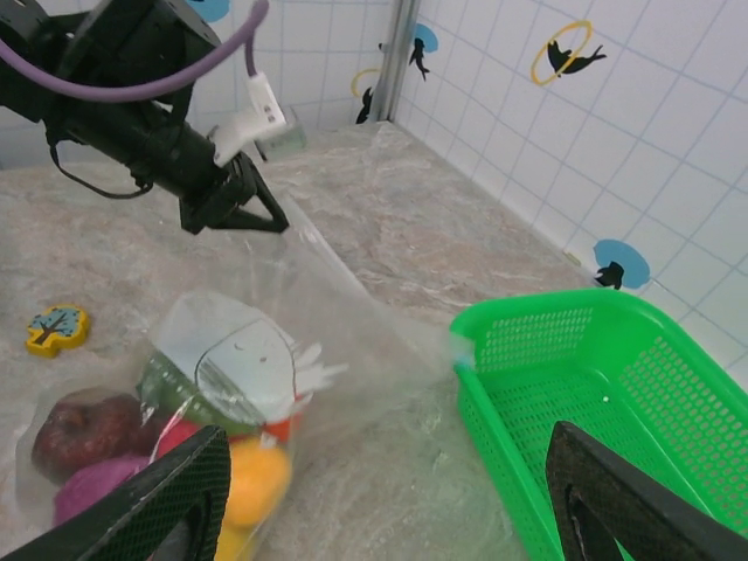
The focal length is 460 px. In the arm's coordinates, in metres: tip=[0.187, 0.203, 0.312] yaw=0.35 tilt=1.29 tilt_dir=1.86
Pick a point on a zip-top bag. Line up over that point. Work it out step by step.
Zip-top bag: at (351, 316)
Going straight down, the gripper lands: below the picture
Error right in the picture: about 0.007 m
Error up in the picture: about 0.203 m
Picture right, in the arm's axes = (cos(yaw), sin(yaw)) = (cos(0.35), sin(0.35)) = (0.939, 0.343)
Picture up, in the arm's axes = (-sin(yaw), cos(yaw)) = (-0.343, 0.939)
Move = error right * picture right + error up * picture up = 0.007 * (0.939, 0.343) + 0.203 * (-0.343, 0.939) = (-0.063, 0.193) m
Target = tip + move = (0.187, 0.203) + (-0.063, 0.193) = (0.124, 0.396) m
Distance to move = sqrt((-0.063)^2 + 0.193^2) = 0.203 m
Already lined up (within 0.02 m)? 0.203 >= 0.02, so no
